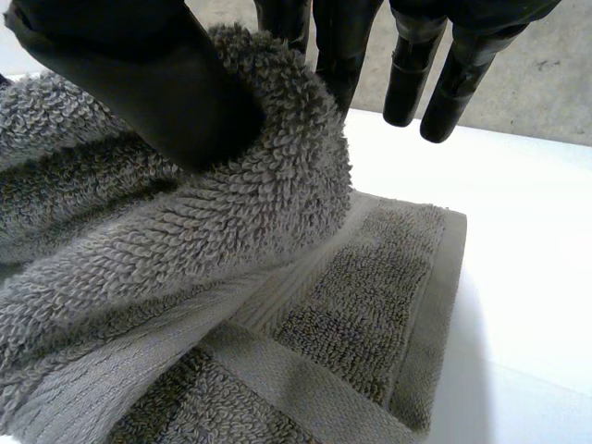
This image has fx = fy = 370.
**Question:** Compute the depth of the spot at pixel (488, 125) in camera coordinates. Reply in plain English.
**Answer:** 595 mm, roughly.

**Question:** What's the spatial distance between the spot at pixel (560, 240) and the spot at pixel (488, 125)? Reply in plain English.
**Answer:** About 306 mm, straight-line.

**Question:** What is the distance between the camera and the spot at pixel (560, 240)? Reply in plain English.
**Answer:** The depth is 351 mm.

